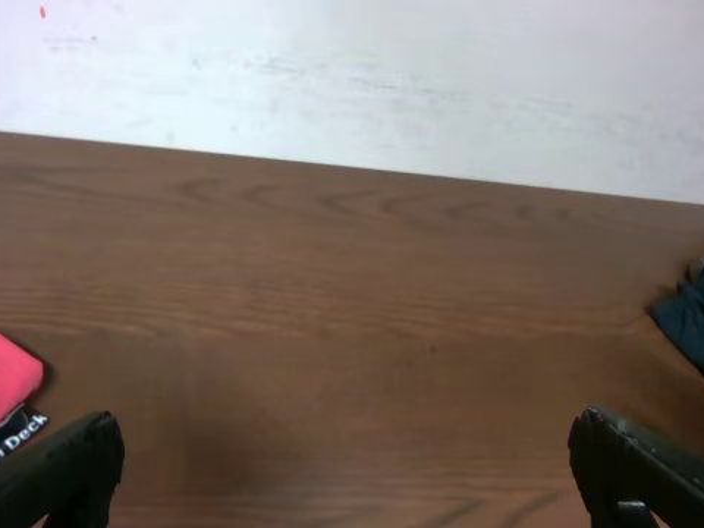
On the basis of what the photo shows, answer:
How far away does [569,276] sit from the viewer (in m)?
0.702

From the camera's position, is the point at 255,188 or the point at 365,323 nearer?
the point at 365,323

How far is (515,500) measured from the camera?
422 mm

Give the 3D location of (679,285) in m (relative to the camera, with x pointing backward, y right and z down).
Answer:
(-0.662, 0.457, 0.030)

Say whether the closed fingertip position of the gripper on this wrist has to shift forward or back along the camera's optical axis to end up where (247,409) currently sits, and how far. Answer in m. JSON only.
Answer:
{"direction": "forward", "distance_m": 0.334}

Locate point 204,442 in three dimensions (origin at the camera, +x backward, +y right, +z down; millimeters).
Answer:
(-399, -124, 150)

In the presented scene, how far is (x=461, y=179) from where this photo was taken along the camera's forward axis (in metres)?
0.847

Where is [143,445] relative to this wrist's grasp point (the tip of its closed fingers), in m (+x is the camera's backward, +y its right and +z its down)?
(-0.290, -0.169, 0.114)

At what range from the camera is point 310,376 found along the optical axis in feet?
1.546

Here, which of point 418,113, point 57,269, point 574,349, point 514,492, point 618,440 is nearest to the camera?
point 618,440

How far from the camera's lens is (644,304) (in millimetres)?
690

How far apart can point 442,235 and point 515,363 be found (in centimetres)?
22.8

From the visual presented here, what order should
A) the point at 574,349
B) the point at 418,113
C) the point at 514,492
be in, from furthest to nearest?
the point at 418,113 > the point at 574,349 > the point at 514,492

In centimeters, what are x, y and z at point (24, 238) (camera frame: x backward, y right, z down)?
(-51.7, -36.1, -2.8)

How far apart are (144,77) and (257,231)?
0.262 metres

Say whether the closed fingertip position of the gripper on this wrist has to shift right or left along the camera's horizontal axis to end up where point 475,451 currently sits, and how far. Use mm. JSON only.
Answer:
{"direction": "right", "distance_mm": 119}

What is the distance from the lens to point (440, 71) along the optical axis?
704 millimetres

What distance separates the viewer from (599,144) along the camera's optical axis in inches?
33.34

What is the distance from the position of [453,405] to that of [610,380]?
21.5cm

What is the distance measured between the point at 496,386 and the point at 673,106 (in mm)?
647

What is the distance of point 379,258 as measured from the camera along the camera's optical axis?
63.1 centimetres

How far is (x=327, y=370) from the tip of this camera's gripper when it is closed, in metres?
0.395

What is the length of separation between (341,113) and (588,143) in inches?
17.77

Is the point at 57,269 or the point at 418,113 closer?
the point at 57,269

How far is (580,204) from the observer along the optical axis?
0.879 meters

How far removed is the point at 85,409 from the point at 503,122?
0.705 m

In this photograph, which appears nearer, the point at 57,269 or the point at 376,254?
the point at 57,269
